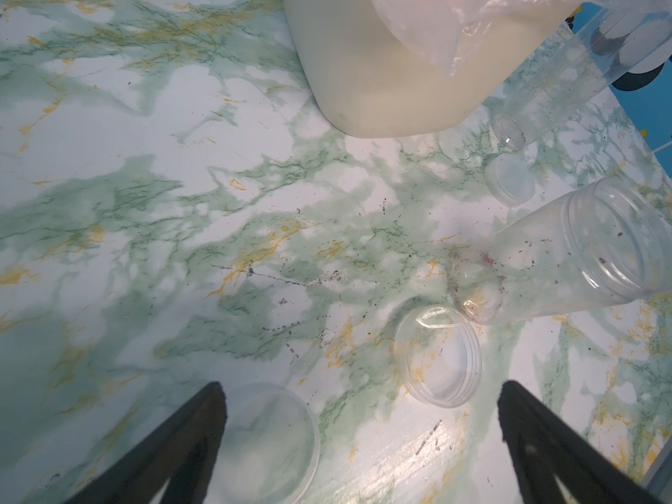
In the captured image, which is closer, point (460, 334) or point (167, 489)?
point (167, 489)

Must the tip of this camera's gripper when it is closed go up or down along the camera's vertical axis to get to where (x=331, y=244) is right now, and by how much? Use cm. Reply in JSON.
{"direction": "up", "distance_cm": 5.2}

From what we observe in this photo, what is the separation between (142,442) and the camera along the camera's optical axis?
7.3 cm

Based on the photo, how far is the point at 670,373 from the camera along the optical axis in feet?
0.946

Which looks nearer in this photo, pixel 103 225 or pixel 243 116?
pixel 103 225

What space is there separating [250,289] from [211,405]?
0.102 metres

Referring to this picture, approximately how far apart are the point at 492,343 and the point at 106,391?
0.862ft

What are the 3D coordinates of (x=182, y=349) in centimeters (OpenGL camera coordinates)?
(-8.7, -5.2, -17.3)

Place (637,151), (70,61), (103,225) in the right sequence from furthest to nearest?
1. (637,151)
2. (70,61)
3. (103,225)

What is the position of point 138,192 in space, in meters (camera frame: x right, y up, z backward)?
(-0.126, 0.037, -0.191)

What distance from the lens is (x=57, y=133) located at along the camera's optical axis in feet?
0.614

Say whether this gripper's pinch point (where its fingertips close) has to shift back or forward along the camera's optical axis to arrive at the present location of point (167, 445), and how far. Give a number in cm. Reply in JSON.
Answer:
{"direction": "back", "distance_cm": 2.2}

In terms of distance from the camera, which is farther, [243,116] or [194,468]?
[243,116]

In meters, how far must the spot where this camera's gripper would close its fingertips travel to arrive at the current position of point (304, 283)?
0.113

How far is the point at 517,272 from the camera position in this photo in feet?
0.600

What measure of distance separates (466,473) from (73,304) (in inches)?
10.30

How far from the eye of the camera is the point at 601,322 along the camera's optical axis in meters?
0.281

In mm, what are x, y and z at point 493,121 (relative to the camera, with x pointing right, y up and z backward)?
(197, 152, -329)

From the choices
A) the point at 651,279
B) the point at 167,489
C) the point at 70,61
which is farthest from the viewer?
the point at 70,61

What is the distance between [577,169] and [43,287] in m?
0.540

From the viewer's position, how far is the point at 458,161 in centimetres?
29.2

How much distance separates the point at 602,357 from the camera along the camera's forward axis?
0.875 ft

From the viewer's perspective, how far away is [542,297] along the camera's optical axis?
171 millimetres

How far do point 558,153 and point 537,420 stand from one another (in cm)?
41.7

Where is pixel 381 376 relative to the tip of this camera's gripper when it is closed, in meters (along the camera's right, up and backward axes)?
(0.025, -0.036, -0.103)

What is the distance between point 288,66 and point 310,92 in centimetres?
3.1

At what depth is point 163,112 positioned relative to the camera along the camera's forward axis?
8.31 inches
